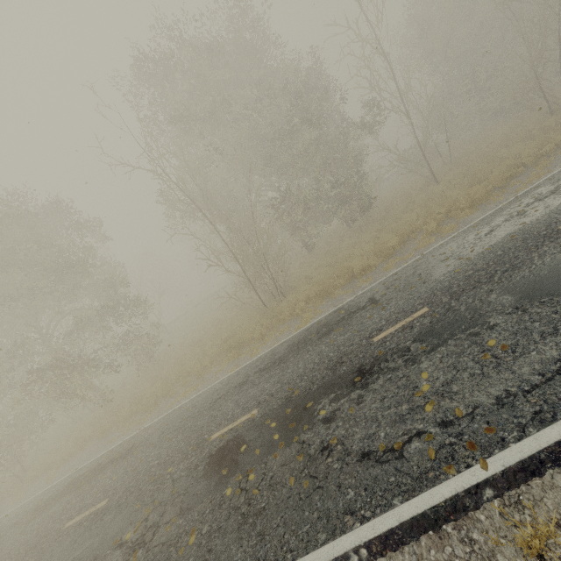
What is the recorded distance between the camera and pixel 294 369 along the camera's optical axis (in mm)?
8047

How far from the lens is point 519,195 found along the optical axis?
9758 mm

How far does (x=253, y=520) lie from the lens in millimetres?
4594

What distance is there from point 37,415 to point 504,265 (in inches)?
950

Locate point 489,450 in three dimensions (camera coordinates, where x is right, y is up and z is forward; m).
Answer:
(2.64, -2.15, 3.55)

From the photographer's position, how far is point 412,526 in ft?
11.1

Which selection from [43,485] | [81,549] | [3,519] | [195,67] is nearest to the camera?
[81,549]

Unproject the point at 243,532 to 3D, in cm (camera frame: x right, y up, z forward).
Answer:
(-60, -406, 452)

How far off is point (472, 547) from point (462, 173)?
19446mm

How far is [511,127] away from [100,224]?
28.9 metres

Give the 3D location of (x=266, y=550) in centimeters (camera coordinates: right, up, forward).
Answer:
(-21, -393, 407)

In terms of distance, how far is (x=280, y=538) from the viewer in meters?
4.10

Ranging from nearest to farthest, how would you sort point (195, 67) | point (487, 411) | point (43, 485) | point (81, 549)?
point (487, 411)
point (81, 549)
point (43, 485)
point (195, 67)

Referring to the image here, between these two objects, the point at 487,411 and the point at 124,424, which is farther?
the point at 124,424

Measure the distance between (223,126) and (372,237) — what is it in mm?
11320

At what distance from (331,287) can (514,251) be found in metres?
6.91

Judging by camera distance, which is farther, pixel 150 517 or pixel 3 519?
pixel 3 519

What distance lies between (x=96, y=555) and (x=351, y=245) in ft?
53.5

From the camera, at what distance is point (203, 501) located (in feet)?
18.3

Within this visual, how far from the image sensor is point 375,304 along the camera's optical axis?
341 inches

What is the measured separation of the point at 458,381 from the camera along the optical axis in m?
4.59

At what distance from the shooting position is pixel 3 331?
17.3 metres

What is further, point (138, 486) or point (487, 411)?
point (138, 486)
